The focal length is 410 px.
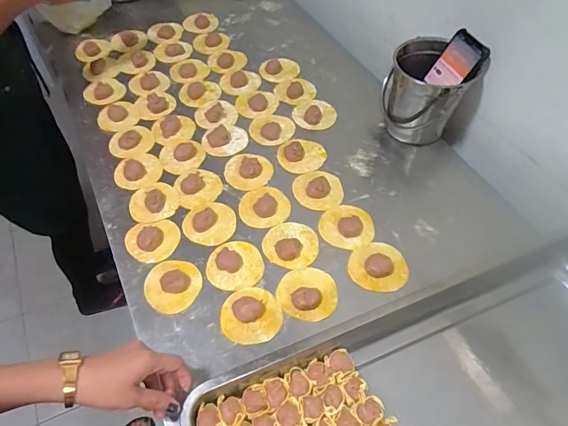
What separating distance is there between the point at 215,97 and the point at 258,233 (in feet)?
1.117

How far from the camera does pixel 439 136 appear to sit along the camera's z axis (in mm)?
754

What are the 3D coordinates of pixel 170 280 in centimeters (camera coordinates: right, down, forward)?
(-15.8, 9.5, 55.3)

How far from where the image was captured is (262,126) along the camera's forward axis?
776 mm

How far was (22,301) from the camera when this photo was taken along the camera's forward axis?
1.367m

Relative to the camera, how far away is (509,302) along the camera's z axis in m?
0.580

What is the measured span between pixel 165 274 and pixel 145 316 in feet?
0.207

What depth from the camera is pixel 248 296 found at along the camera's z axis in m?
0.560

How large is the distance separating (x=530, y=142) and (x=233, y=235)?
0.494 meters

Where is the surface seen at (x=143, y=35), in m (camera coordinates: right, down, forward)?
(-0.321, -0.398, 0.926)

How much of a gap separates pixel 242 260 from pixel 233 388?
19.3 cm

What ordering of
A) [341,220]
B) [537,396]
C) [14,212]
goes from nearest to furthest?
1. [537,396]
2. [341,220]
3. [14,212]

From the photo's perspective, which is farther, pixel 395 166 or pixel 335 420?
pixel 395 166

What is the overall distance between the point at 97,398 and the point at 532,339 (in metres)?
0.536

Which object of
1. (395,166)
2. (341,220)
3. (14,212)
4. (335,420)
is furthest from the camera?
(14,212)

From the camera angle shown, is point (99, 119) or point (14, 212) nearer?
point (99, 119)

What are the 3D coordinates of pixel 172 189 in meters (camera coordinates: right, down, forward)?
(-0.190, -0.039, 0.681)

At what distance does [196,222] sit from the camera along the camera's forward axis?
2.036ft

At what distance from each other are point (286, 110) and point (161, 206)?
1.027 feet

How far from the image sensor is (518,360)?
0.548 meters

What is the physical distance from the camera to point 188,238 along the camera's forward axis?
2.039 feet

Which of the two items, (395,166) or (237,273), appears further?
(395,166)

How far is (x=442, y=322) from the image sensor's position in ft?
1.816
